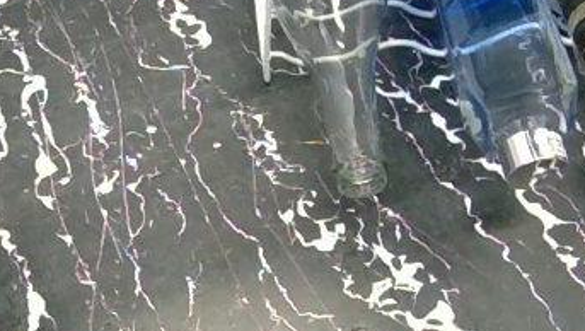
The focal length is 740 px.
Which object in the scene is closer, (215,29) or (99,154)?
(99,154)

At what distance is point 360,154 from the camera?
1.506 feet

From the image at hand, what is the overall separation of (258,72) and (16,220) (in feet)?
0.68

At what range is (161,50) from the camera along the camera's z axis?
1.860 ft

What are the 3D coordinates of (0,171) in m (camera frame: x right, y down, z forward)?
(-0.206, 0.002, 0.499)

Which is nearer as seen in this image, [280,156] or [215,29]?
[280,156]

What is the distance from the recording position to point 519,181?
47.2 centimetres

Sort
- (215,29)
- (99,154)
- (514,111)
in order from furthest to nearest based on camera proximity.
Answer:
(215,29), (99,154), (514,111)

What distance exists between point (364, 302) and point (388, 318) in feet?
0.05

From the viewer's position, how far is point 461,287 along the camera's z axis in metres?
0.47

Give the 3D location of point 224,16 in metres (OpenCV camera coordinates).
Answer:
(-0.055, -0.115, 0.589)

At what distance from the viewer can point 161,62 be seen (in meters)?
0.56

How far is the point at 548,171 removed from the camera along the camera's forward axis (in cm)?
52.4

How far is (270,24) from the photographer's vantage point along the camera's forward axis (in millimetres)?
554

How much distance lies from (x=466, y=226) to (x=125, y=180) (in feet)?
0.73

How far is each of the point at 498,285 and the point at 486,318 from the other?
0.077ft

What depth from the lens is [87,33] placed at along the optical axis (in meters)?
0.57

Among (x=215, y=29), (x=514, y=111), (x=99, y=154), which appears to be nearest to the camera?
(x=514, y=111)

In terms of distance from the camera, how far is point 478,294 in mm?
473

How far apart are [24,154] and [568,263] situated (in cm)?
36.2

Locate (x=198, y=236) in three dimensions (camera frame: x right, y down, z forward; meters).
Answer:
(-0.061, 0.046, 0.480)

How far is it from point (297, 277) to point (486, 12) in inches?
7.84
